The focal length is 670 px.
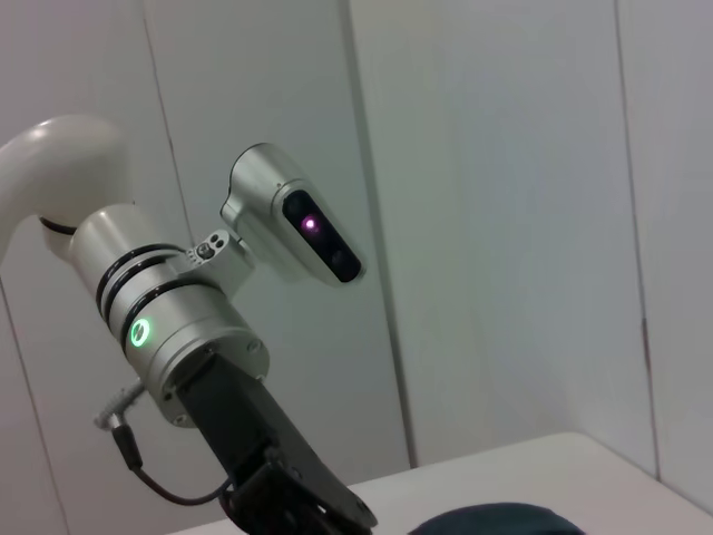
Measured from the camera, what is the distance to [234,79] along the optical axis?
1.359 metres

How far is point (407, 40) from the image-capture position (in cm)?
105.3

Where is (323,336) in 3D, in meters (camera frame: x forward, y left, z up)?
(1.482, 0.089, -0.144)

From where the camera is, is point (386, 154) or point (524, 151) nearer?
point (524, 151)

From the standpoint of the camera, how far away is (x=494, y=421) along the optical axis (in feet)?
3.342

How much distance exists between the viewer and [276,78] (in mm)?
1368

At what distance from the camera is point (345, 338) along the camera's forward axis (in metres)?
1.489

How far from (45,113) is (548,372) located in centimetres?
108.1

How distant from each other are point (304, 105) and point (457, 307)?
0.573 meters

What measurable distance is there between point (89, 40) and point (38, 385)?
713 mm

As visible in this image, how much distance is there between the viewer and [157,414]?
148.1cm

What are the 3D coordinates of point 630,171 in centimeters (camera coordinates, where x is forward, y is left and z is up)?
(58.0, -22.7, 8.5)

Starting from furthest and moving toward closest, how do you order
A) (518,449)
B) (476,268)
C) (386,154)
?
(386,154), (476,268), (518,449)

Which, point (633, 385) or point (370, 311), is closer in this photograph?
point (633, 385)

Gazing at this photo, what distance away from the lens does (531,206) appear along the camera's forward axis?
0.760 m

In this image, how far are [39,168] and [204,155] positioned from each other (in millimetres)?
978

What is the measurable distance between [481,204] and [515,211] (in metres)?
0.097

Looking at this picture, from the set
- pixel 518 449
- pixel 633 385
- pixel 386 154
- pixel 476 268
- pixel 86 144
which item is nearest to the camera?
pixel 86 144

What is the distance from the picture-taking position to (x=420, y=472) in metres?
0.767

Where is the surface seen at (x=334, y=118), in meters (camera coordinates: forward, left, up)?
(1.398, 0.061, 0.315)

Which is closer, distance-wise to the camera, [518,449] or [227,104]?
[518,449]

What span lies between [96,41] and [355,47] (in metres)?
0.501

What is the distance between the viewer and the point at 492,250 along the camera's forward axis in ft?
2.912
